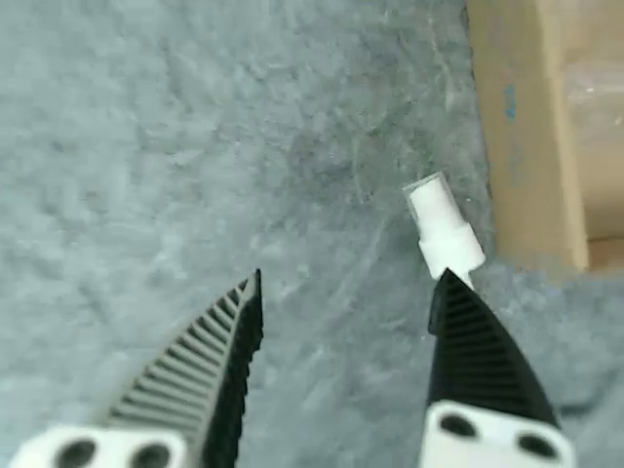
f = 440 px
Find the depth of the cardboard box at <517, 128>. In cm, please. 16.4 cm.
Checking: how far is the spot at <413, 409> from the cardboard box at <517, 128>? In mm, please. My estimate is 123 mm.
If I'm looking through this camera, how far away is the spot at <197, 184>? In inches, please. The spot at <197, 184> sits about 7.3 in away.
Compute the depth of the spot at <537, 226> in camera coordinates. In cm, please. About 16.2 cm from the camera.
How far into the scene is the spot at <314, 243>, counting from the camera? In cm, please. Somewhere near 18.9 cm.
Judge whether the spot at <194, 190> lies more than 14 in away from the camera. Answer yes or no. No
